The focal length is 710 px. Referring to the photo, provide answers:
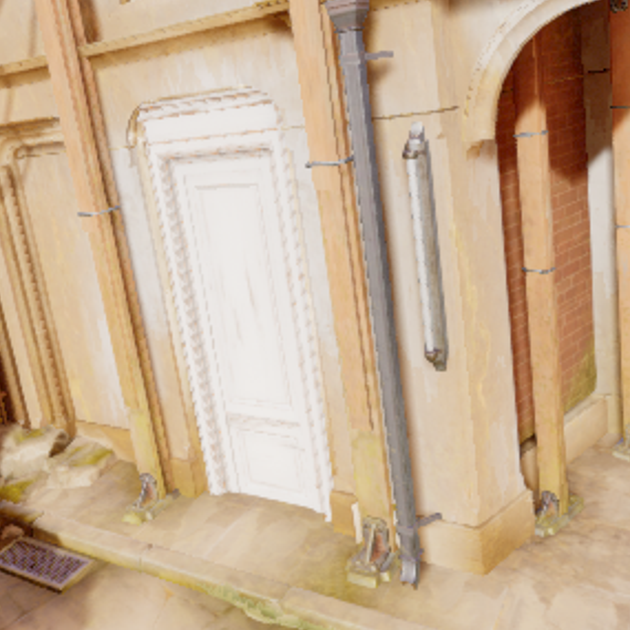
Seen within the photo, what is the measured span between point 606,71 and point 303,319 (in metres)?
3.58

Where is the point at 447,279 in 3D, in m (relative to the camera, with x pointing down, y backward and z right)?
(-0.28, -5.22, 0.93)

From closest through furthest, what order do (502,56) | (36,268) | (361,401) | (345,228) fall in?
1. (502,56)
2. (345,228)
3. (361,401)
4. (36,268)

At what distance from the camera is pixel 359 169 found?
4.84m

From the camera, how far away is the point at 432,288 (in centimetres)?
516

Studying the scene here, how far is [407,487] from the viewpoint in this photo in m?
5.61

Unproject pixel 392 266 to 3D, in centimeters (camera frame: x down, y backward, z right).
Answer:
(-39, -538, 55)

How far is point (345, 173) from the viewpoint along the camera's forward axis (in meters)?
5.16

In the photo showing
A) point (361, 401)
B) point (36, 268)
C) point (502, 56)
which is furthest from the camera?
point (36, 268)

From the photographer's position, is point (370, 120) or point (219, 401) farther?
point (219, 401)

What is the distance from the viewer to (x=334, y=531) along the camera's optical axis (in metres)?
6.64

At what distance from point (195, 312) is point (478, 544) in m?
3.17

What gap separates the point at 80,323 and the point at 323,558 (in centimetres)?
375

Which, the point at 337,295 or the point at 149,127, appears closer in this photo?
the point at 337,295

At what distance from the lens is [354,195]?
17.3 ft

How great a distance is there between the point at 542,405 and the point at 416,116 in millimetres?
2759

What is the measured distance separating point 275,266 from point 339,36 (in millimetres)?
2229

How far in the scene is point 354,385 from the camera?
5724 millimetres

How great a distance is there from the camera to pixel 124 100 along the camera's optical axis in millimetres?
6097

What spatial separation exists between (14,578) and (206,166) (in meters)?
4.28

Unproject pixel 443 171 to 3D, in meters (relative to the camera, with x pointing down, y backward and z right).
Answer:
(-1.02, -4.97, 0.87)

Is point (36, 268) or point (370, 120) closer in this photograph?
point (370, 120)

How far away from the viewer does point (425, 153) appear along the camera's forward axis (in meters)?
4.86
